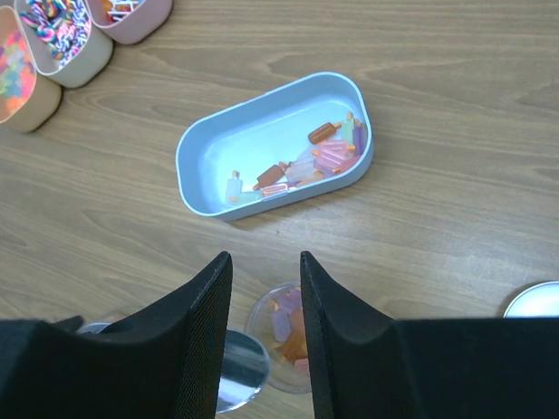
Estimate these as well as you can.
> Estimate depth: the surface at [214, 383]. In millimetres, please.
108 mm.
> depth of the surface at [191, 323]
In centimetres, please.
8.3 cm.
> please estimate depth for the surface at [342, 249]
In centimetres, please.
33.0 cm.
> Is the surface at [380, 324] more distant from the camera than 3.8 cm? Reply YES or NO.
YES.
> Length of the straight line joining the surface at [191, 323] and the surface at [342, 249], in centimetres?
26.0 cm.
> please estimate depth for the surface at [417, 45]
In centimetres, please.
34.0 cm.
